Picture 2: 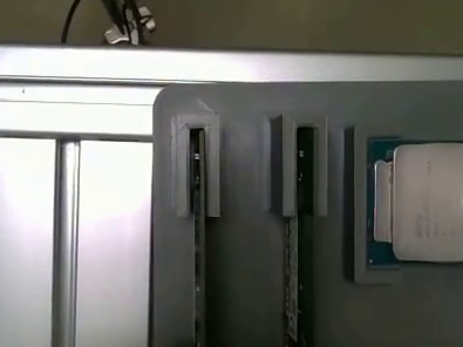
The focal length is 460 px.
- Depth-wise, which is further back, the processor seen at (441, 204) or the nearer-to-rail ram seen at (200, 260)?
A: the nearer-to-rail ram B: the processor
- B
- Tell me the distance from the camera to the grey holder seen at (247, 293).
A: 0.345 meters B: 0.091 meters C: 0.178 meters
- C
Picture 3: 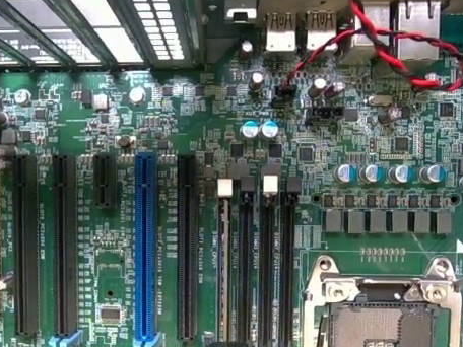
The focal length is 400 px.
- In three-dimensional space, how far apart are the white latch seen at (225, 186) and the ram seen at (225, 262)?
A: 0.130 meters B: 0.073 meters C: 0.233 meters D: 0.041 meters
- D
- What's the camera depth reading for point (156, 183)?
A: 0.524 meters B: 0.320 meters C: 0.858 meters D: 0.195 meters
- D
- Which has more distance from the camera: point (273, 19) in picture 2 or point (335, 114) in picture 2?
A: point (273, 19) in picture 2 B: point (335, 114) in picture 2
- A
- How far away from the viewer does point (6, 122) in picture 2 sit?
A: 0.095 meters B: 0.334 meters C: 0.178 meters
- C
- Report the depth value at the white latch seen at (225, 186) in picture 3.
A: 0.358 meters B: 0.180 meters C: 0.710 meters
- B
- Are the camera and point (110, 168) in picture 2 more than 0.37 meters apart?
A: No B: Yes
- A
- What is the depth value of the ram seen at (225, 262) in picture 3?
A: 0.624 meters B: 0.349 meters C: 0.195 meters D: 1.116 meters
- C
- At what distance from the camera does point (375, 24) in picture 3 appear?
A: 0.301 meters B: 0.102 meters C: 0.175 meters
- C
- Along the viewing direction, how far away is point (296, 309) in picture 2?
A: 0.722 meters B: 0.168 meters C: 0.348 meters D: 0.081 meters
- B
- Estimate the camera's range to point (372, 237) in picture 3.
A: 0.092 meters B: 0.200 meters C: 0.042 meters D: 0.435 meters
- B
